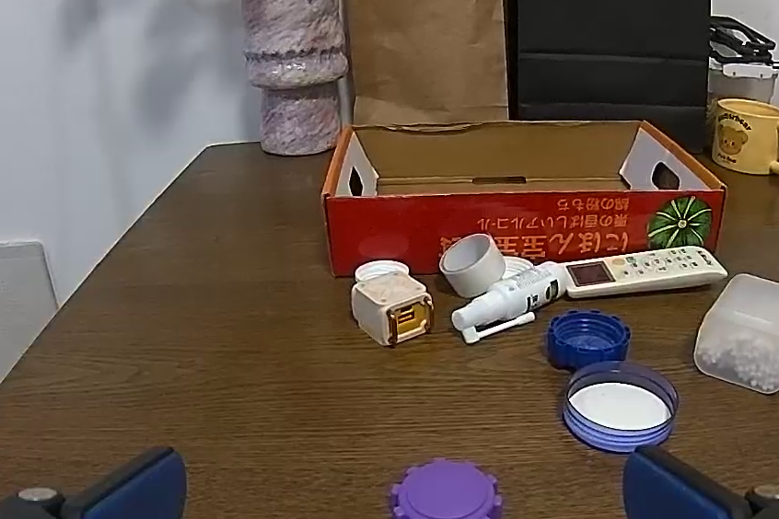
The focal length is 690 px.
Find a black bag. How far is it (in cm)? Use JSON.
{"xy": [609, 15], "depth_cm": 77.5}
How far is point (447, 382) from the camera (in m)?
0.421
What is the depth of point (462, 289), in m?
0.506
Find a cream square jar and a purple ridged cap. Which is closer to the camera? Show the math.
Cream square jar: at (392, 309), depth ≈ 44.6 cm
Purple ridged cap: at (445, 507), depth ≈ 30.5 cm
Comparison: 30.5 < 44.6
Closer to the camera: purple ridged cap
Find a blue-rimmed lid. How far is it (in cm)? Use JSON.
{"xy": [620, 406], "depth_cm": 38.3}
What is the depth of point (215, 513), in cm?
32.6
